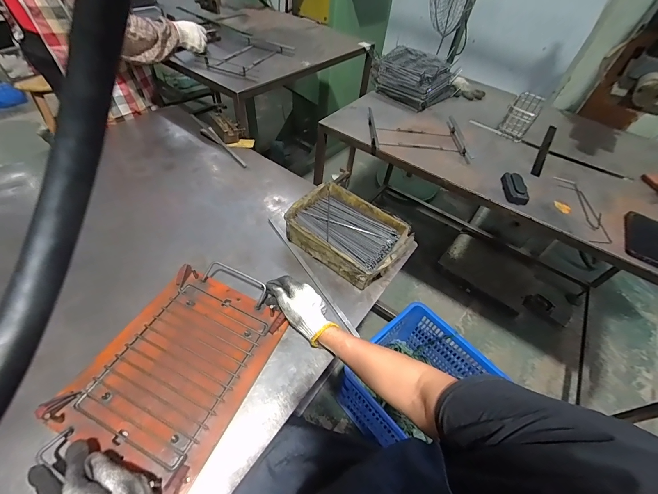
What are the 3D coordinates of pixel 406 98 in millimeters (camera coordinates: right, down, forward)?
(268, -512, 1035)

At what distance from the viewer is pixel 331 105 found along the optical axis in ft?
6.256

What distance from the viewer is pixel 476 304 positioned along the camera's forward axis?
58.76 inches

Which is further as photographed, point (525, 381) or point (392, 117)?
point (525, 381)

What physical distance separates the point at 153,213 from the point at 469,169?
81.5 centimetres

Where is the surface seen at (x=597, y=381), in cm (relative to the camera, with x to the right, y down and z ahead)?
(109.3, 54.9, 122.1)

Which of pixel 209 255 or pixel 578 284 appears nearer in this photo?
pixel 209 255

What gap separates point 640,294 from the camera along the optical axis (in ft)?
5.093

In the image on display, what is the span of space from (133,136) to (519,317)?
1.752 metres

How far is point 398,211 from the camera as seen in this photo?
186.5 cm

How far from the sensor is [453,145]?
2.893 feet

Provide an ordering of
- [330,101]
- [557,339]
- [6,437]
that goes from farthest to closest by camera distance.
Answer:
1. [330,101]
2. [557,339]
3. [6,437]

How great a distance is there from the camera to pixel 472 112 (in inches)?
44.25

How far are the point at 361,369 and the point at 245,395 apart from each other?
195 mm

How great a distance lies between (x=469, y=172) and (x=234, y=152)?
0.686 metres

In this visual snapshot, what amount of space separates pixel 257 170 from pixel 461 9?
1.213 metres

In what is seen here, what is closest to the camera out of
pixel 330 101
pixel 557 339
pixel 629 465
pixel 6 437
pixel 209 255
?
pixel 629 465

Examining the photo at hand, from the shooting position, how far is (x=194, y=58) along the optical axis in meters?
1.009

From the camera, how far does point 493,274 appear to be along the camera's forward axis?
1.573 m

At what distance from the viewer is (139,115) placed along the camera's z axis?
102.0cm

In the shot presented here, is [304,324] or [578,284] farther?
[578,284]

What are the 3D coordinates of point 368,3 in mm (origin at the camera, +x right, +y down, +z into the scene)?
(222, -1377, 1699)

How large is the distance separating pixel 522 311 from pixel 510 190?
0.948m
